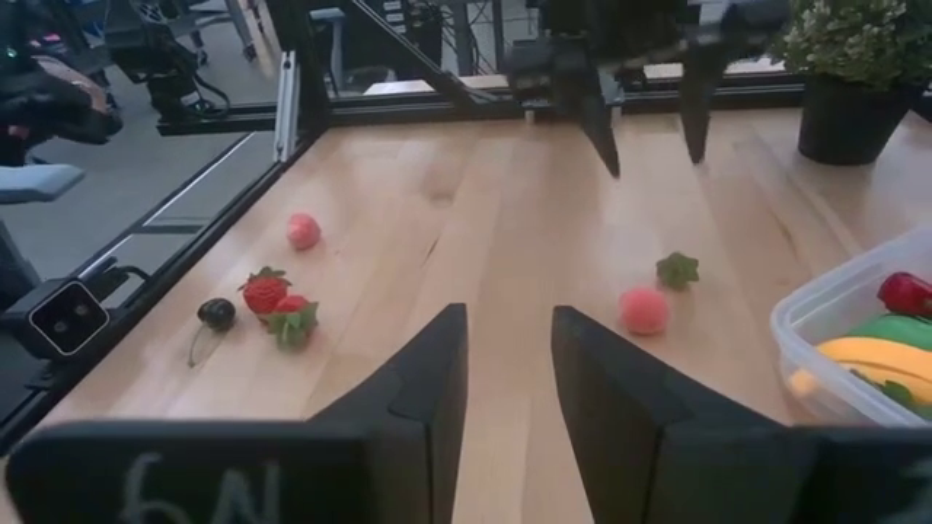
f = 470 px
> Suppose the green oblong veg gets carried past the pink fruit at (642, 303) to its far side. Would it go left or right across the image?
left
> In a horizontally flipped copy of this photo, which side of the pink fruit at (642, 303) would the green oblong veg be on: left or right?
left
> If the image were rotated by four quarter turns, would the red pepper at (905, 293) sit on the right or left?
right
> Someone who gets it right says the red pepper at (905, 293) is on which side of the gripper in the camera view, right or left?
right
